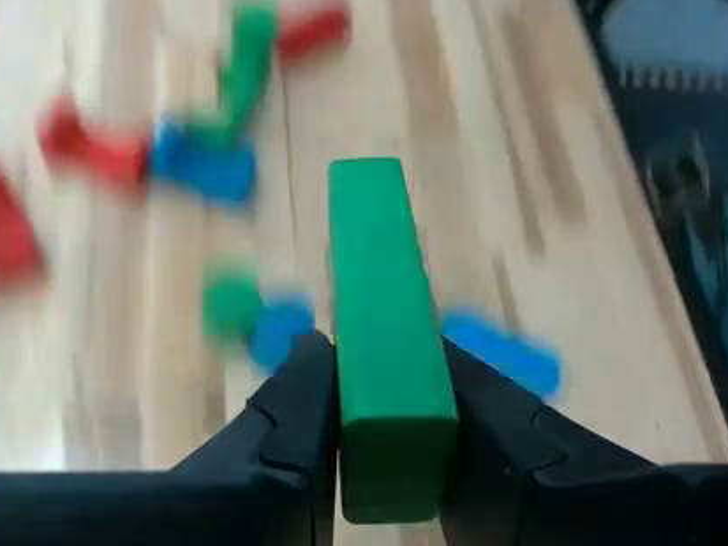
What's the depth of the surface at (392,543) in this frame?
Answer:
That's 30.1 cm.
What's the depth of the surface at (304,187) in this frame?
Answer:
That's 37.4 cm.
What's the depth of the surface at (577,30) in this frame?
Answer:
That's 51.2 cm.
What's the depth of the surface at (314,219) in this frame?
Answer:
That's 36.6 cm.
